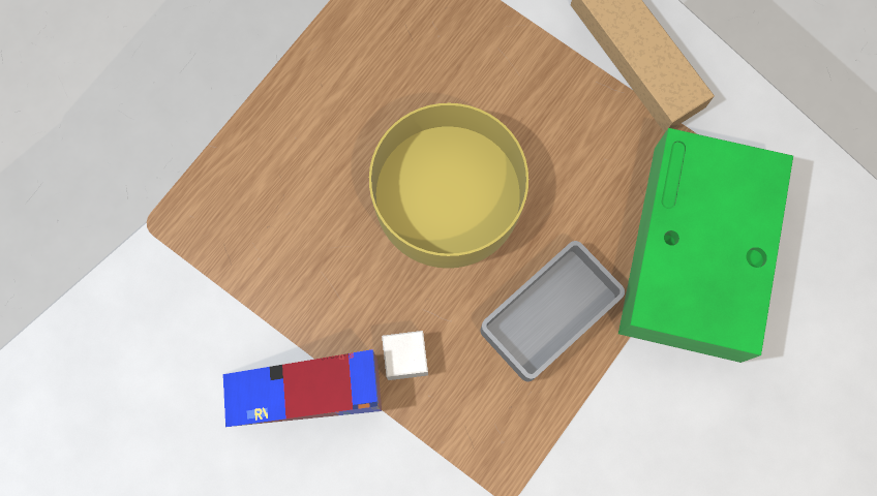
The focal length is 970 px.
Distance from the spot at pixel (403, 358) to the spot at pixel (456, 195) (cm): 14 cm
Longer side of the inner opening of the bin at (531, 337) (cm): 10 cm
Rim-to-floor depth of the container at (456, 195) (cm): 5 cm
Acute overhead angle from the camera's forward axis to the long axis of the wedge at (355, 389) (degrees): 83°
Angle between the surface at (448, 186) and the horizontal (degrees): 0°
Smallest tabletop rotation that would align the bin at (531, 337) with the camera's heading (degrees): 47°
